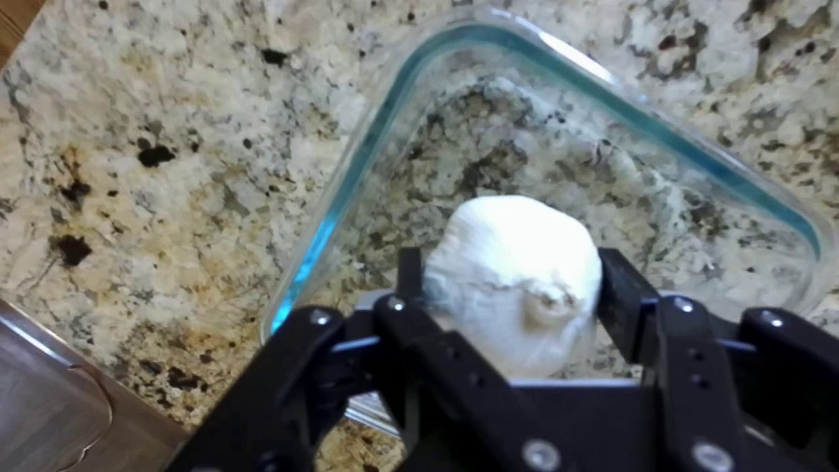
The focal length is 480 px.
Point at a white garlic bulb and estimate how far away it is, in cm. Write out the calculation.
Location: (518, 262)
Edge pixels: (441, 239), (593, 330)
Span in pixels = √((593 - 441)² + (330 - 239)²) = 177 px
Actual span ≈ 5.3 cm
Distance from the camera = focal length · actual span / span in pixels = 480 · 5.3 / 177 = 14.4 cm
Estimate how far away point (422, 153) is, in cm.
21.5
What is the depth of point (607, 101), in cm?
14.1
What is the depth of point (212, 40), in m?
0.200
